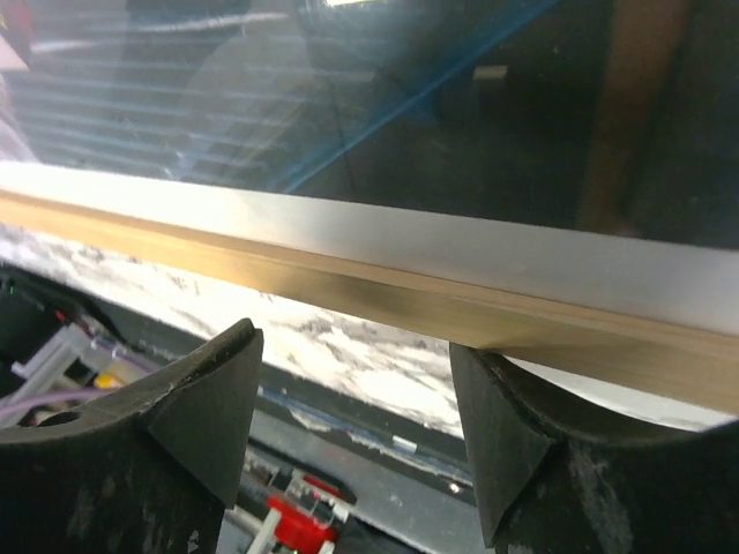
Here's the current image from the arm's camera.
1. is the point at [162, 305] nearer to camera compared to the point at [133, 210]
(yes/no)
No.
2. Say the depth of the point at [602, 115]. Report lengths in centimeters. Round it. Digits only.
8
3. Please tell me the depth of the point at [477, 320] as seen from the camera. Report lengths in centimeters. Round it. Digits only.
12
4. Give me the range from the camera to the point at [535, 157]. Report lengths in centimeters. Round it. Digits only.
9
